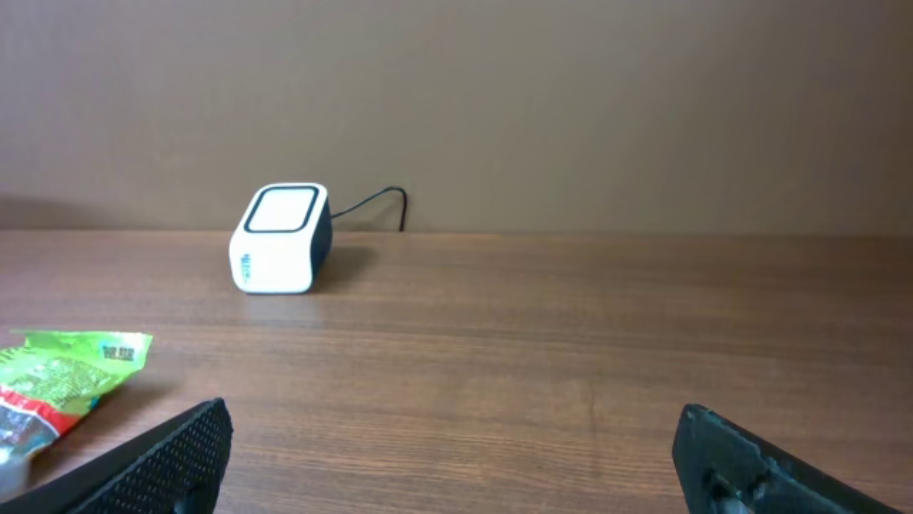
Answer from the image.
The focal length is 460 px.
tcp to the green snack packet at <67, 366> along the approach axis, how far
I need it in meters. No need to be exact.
roughly 0.20 m
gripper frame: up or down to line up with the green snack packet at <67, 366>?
down
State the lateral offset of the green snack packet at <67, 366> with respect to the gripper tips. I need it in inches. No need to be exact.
left: 11 in
